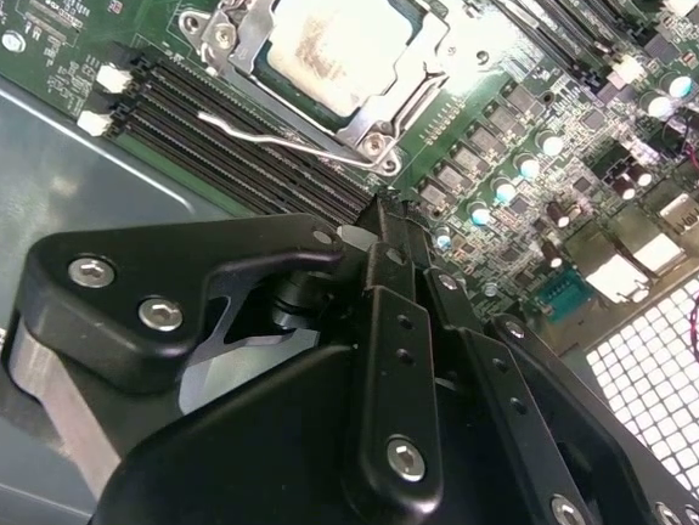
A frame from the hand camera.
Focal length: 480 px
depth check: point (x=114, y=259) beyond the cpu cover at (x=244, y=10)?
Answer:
No.
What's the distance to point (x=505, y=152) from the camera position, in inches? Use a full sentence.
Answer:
The distance from the camera to point (x=505, y=152) is 7.9 inches.
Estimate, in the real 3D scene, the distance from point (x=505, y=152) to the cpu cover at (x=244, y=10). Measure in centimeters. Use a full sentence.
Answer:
The real-world distance between point (x=505, y=152) and the cpu cover at (x=244, y=10) is approximately 11.6 centimeters.
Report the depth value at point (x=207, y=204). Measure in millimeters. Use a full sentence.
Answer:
The range from the camera to point (x=207, y=204) is 216 millimeters.
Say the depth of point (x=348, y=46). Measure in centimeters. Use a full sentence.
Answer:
Point (x=348, y=46) appears at a camera distance of 17.2 centimeters.
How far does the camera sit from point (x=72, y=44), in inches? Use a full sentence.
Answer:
In camera coordinates, point (x=72, y=44) has a depth of 7.2 inches.
